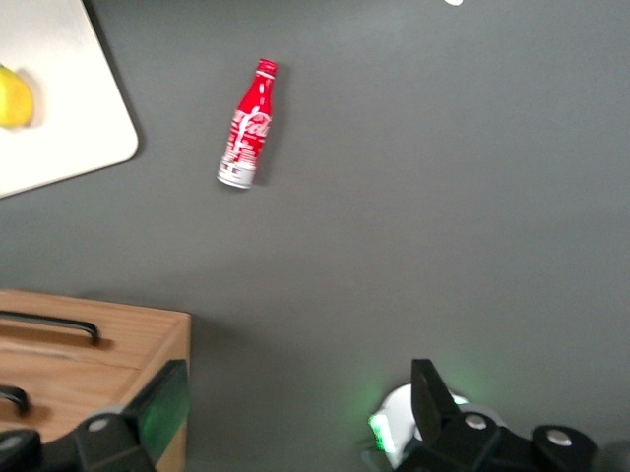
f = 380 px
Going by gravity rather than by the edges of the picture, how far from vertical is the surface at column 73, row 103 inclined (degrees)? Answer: 89°
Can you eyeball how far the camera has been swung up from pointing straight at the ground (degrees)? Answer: 17°
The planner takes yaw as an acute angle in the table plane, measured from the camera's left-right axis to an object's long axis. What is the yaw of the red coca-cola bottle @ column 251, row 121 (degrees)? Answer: 70°
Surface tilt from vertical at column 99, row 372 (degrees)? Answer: 1°
